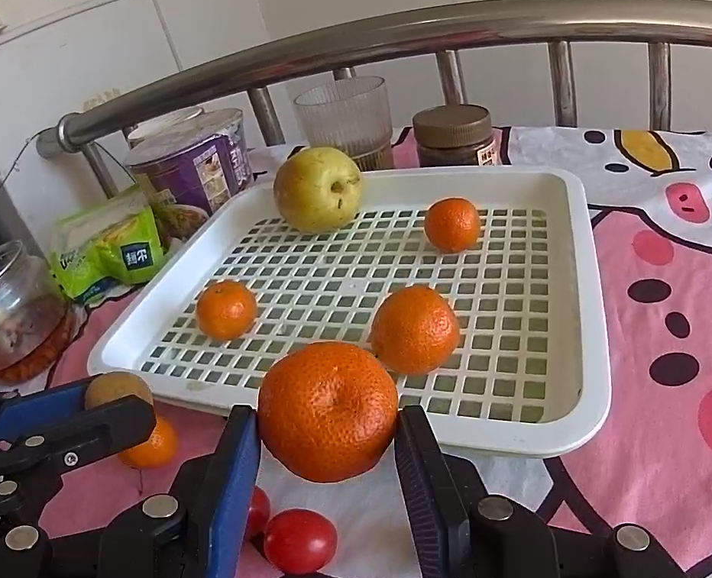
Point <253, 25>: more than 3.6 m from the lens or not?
No
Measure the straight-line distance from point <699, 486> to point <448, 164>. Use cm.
31.2 cm
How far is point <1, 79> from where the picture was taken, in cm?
69.0 cm
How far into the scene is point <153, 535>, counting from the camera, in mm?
65 mm
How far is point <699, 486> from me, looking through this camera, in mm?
159 mm
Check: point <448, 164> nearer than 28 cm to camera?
No
